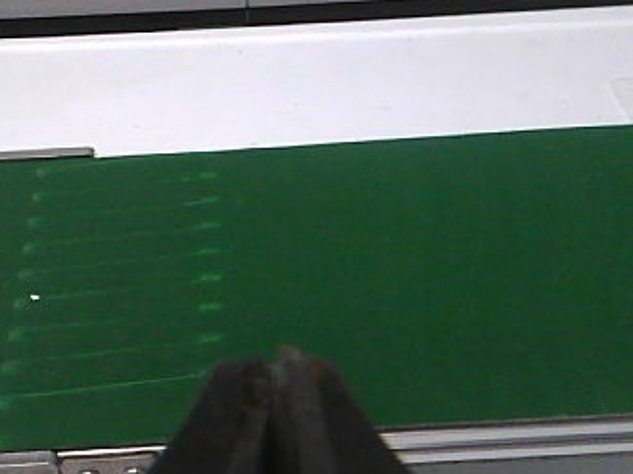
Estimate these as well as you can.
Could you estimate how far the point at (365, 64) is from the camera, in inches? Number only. 22.8
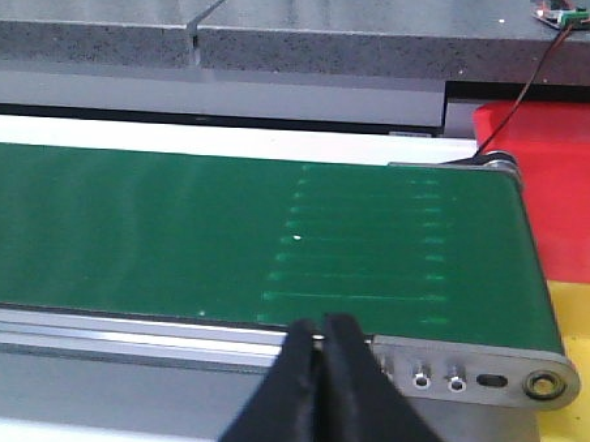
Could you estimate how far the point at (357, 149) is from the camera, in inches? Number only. 21.9
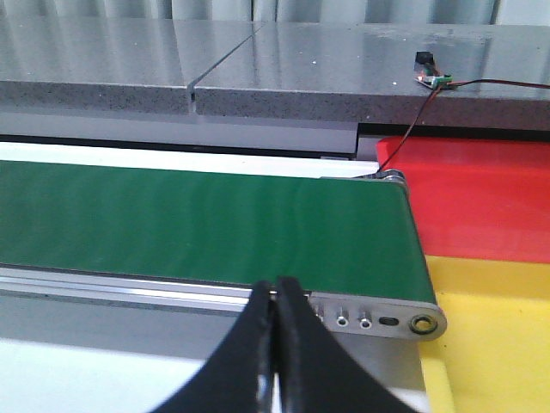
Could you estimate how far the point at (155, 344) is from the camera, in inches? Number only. 12.3
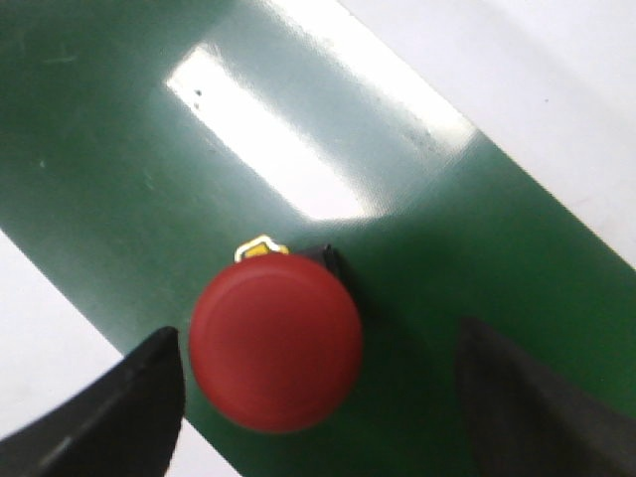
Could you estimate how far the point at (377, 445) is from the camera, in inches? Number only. 6.8
